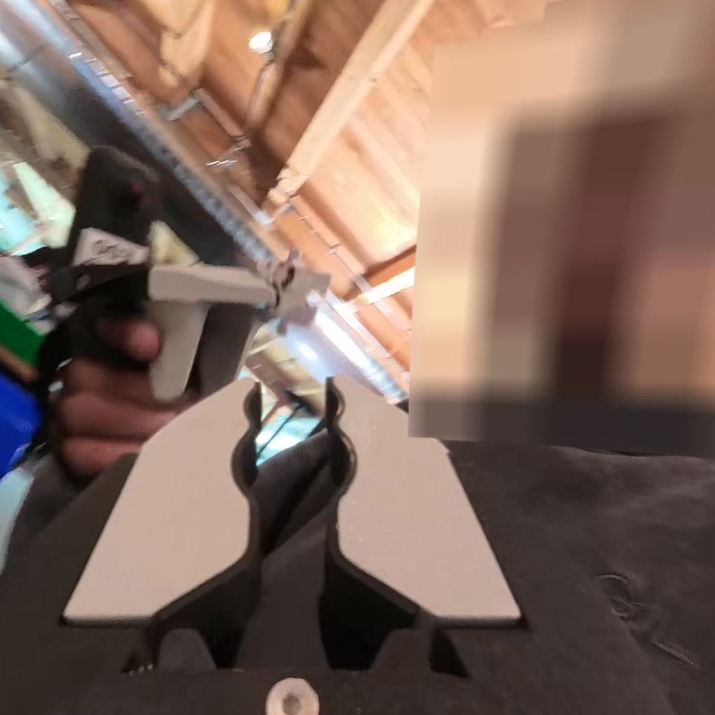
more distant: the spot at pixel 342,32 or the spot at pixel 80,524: the spot at pixel 342,32
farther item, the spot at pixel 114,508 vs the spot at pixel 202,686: the spot at pixel 114,508
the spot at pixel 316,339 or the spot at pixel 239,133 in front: the spot at pixel 239,133
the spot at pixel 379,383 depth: 4.39 metres
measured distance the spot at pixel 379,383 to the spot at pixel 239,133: 2.58 metres
